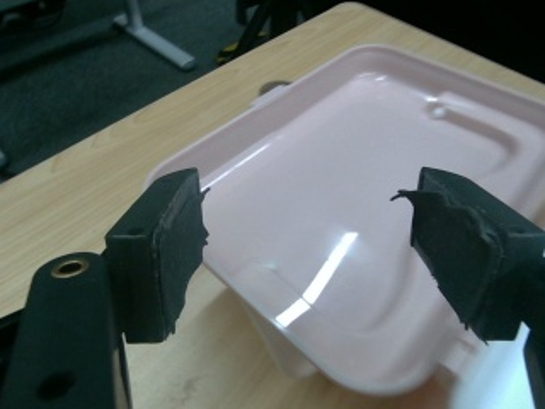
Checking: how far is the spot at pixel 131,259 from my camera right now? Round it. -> Around 3 inches.
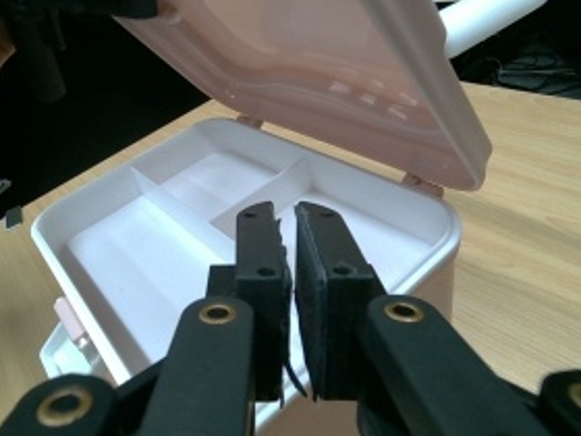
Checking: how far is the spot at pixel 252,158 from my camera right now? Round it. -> Around 12 inches.
